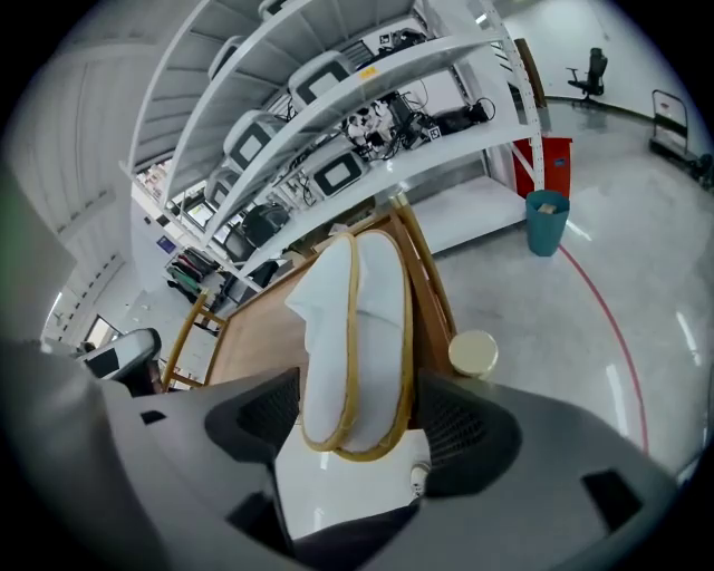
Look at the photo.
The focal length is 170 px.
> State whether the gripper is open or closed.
Closed on the slippers
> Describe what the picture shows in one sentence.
A fisheye view from a gripper holding a pair of white slippers with tan edges, with a wooden piece of furniture, white shelves of equipment and a shiny grey floor in the background.
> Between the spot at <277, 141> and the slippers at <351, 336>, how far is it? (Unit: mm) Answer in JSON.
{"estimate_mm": 802}
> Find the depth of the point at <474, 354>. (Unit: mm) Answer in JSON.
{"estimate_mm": 76}
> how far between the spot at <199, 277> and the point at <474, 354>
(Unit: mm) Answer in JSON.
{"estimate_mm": 4470}
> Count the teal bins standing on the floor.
One
